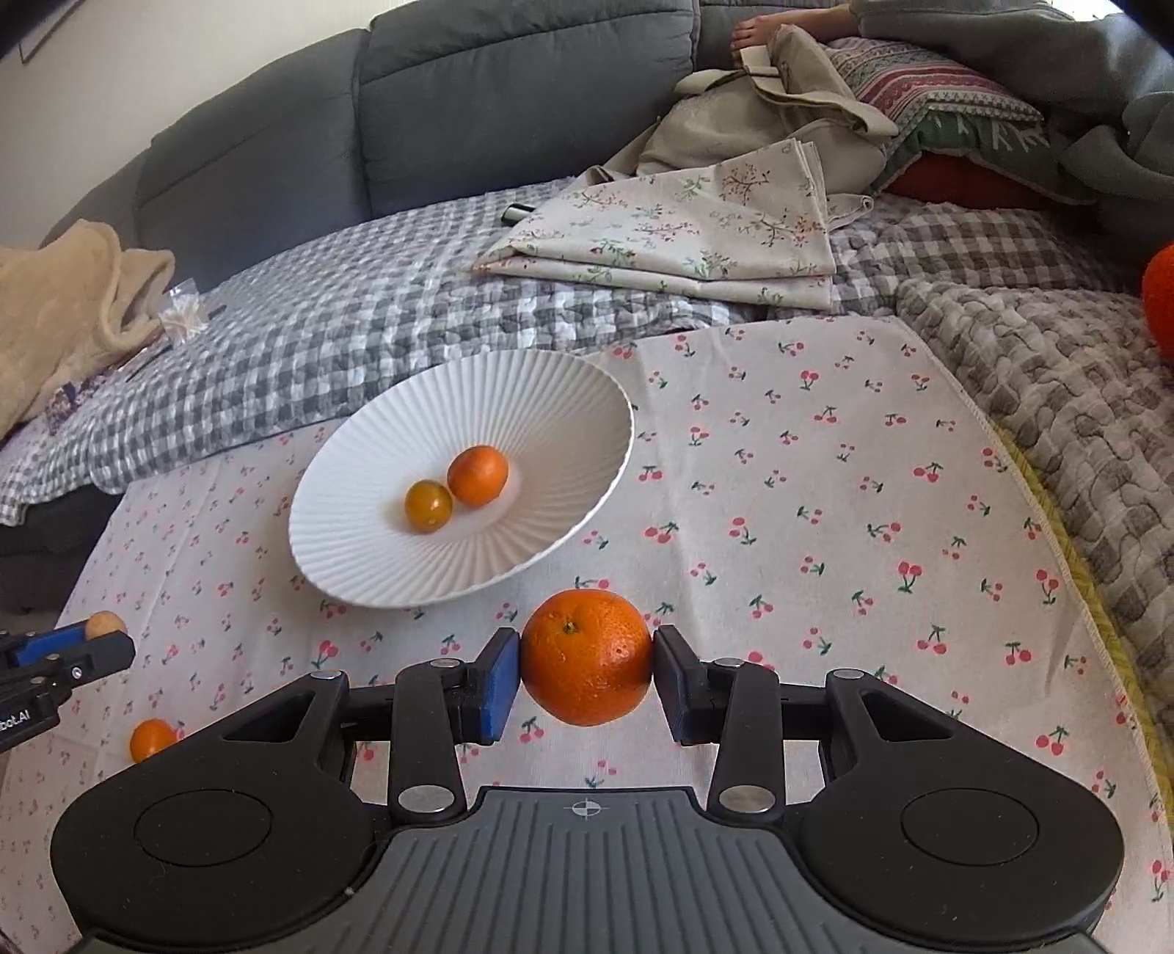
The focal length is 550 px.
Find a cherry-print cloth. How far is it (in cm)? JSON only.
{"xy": [813, 505], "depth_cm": 27.5}
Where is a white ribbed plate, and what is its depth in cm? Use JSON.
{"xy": [552, 412], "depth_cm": 34.4}
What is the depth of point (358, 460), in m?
0.345
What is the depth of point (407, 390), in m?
0.375
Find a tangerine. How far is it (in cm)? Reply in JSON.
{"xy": [585, 643], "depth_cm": 12.7}
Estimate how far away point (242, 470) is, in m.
0.426
